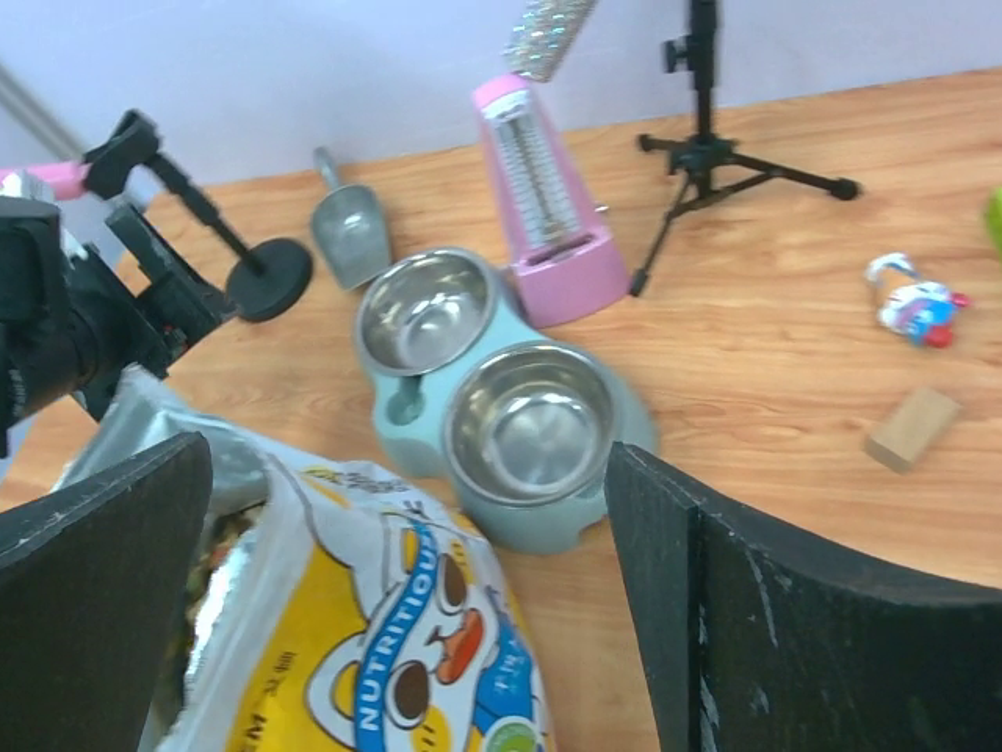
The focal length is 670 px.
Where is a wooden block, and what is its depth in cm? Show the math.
Pixel: (924, 414)
Opposite edges: (881, 461), (941, 395)
Apparent size = sqrt((941 - 881)^2 + (461 - 395)^2) = 89 px
Physical size ≈ 5.5 cm
Distance = focal length * physical size / apparent size = 670 * 5.5 / 89 = 41.4 cm
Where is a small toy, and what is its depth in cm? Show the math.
Pixel: (919, 304)
Opposite edges: (866, 271), (951, 328)
Apparent size = sqrt((951 - 866)^2 + (328 - 271)^2) = 102 px
Physical size ≈ 7.0 cm
Distance = focal length * physical size / apparent size = 670 * 7.0 / 102 = 46.0 cm
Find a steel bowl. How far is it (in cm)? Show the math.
Pixel: (528, 419)
Opposite edges: (529, 343), (529, 505)
Apparent size = 505 - 343 = 162 px
Physical size ≈ 12.2 cm
Distance = focal length * physical size / apparent size = 670 * 12.2 / 162 = 50.5 cm
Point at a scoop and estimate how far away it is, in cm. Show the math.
Pixel: (348, 226)
Opposite edges: (312, 229), (375, 198)
Apparent size = sqrt((375 - 312)^2 + (229 - 198)^2) = 70 px
Physical size ≈ 7.5 cm
Distance = focal length * physical size / apparent size = 670 * 7.5 / 70 = 71.8 cm
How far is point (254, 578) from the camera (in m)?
0.198
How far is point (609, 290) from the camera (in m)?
0.564
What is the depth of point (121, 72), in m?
0.775
